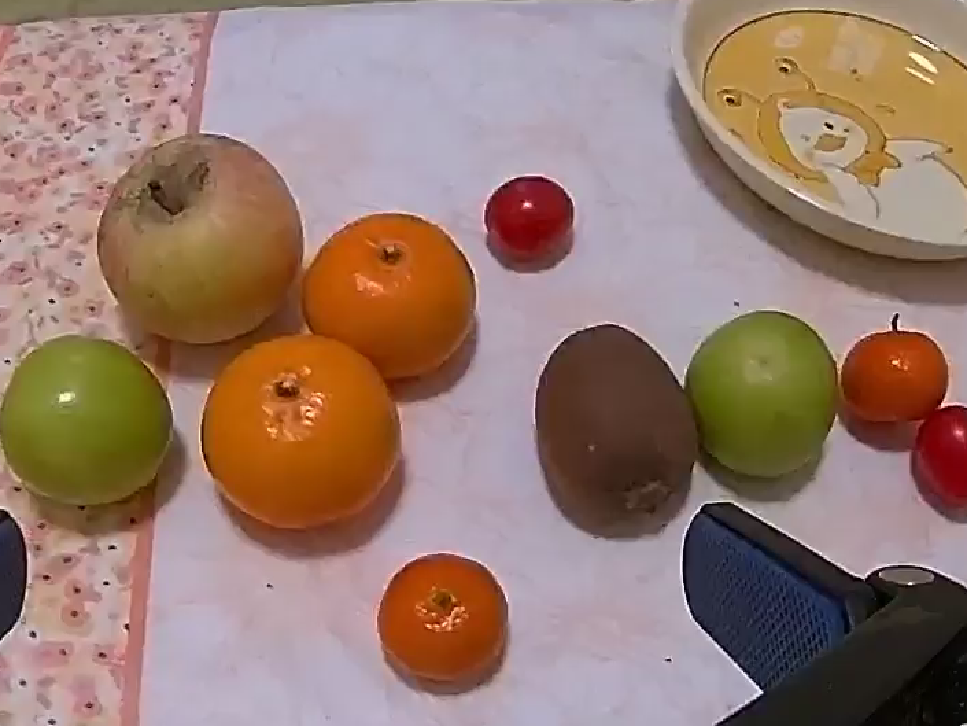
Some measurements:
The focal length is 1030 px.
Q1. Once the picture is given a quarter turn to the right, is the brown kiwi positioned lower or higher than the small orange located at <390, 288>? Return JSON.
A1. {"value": "lower"}

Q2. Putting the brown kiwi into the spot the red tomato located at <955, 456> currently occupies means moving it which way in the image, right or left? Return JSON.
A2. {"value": "right"}

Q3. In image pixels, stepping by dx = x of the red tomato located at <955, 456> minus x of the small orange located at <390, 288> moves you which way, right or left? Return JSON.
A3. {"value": "right"}

